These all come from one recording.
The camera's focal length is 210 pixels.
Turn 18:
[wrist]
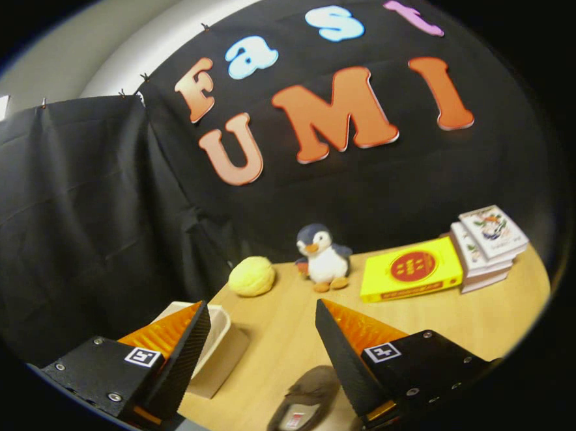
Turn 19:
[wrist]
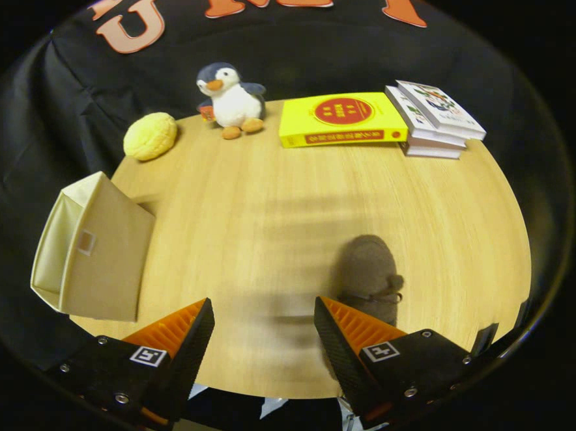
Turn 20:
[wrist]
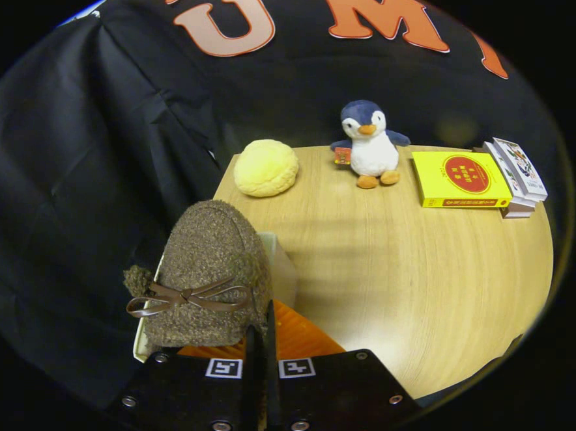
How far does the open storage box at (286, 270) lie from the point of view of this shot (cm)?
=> 32.1cm
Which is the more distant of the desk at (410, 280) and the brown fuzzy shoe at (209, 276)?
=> the desk
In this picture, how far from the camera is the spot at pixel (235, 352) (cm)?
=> 7.9cm
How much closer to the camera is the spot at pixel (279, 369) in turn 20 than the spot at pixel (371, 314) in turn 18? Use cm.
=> 39.6cm
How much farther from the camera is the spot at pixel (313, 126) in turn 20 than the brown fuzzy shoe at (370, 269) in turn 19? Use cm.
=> 47.2cm
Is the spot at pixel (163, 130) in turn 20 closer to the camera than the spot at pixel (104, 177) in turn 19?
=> no
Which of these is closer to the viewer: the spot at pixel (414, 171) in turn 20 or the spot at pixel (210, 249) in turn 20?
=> the spot at pixel (210, 249) in turn 20
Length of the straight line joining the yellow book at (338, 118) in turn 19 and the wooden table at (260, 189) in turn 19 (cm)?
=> 23.4cm
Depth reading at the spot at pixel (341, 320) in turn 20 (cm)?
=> 33.2cm
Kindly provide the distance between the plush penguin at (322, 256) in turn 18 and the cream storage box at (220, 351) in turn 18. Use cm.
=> 41.8cm
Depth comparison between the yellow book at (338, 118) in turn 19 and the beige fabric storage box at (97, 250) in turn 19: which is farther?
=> the yellow book
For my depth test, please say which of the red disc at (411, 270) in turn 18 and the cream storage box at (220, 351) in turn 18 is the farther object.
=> the red disc
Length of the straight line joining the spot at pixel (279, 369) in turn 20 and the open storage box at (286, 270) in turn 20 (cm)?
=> 26.2cm
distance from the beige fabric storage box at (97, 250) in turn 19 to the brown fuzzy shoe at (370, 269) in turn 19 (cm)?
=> 38.4cm
